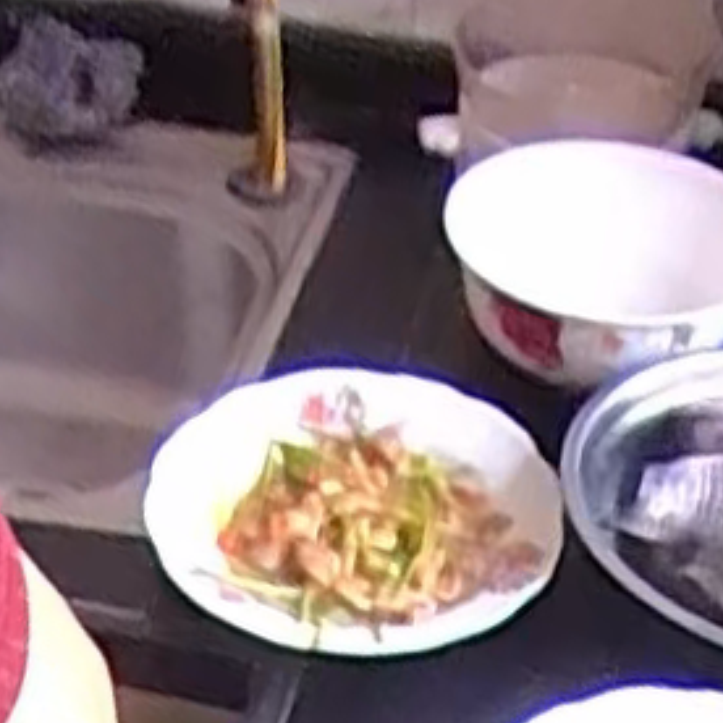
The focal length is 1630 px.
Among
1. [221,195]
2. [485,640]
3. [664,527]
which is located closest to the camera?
[485,640]

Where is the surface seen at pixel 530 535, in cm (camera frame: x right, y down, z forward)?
(8.4, 8.6, 80.6)

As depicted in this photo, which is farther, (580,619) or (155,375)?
(155,375)

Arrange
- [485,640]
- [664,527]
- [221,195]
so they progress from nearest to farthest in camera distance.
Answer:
[485,640] < [664,527] < [221,195]

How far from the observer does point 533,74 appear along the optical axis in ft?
3.593

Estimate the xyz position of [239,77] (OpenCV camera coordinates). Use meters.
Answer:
(-0.088, -0.205, 1.207)

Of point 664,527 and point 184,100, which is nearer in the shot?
point 664,527

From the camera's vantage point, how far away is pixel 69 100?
1205mm

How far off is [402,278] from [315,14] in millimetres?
215

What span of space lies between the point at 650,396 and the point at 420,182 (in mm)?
308

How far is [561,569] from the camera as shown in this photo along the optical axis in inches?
29.80

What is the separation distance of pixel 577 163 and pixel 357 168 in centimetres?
20.6

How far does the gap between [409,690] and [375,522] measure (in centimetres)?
10.8

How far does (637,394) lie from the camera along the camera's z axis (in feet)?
2.894

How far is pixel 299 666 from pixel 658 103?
55.8cm

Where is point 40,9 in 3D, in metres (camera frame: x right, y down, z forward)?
(-0.238, -0.259, 1.235)

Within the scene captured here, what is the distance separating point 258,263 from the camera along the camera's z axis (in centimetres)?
113.1

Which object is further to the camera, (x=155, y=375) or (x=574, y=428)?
(x=155, y=375)

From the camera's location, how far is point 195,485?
843mm

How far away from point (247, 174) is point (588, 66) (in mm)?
254

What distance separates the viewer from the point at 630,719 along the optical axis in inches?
27.51

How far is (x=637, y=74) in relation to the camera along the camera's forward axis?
115.1cm

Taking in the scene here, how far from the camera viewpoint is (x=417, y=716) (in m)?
0.732
